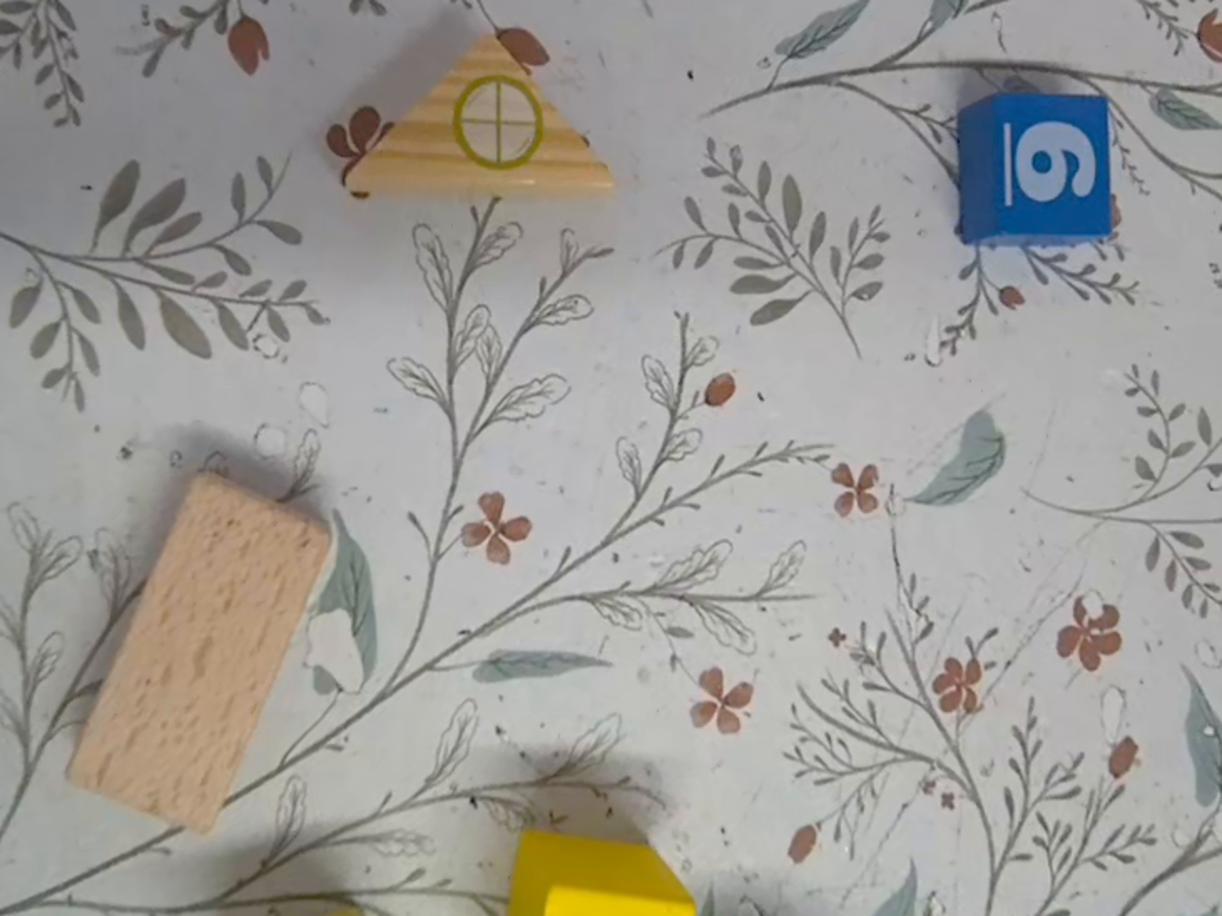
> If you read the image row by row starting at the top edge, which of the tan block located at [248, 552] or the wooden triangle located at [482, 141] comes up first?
the wooden triangle
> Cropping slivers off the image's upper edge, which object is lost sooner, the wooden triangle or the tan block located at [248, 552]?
the wooden triangle
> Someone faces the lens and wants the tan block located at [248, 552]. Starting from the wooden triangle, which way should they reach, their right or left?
right
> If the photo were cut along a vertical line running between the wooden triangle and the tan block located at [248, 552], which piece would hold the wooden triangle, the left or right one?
right
